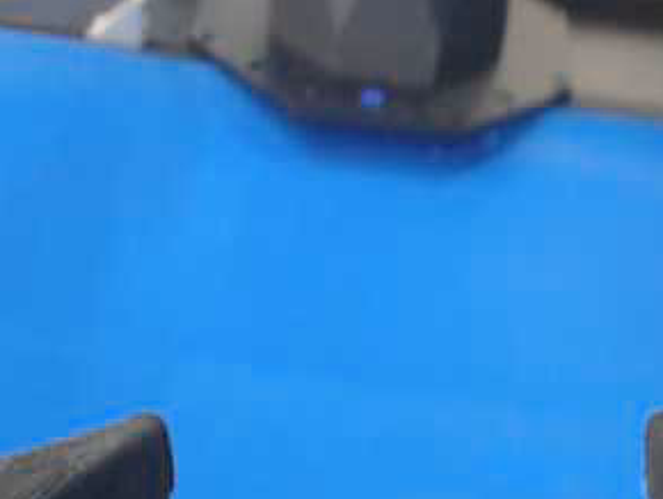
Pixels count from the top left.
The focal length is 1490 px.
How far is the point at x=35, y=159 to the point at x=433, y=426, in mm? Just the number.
237
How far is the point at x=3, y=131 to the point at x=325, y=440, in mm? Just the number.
243
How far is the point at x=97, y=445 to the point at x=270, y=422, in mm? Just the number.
435
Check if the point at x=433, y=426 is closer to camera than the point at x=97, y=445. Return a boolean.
false
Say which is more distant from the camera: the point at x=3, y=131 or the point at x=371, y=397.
point at x=3, y=131
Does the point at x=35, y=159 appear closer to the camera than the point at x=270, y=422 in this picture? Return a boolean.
false
